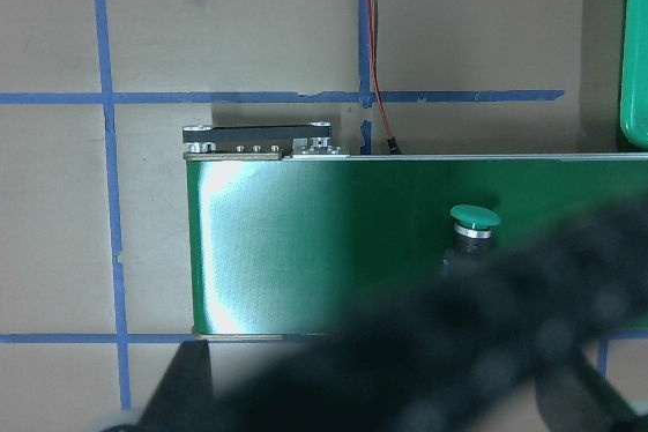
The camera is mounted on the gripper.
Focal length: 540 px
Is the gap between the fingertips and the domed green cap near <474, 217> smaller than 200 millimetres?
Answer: no
